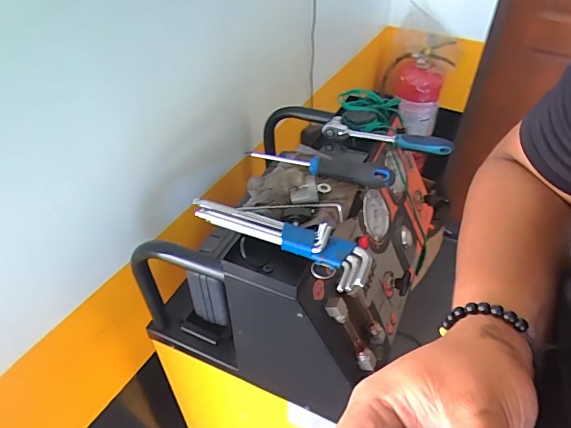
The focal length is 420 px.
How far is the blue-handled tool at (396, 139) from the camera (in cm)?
63.4
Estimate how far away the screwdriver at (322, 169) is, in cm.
57.2
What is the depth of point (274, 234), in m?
0.462
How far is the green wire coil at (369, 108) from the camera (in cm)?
69.2
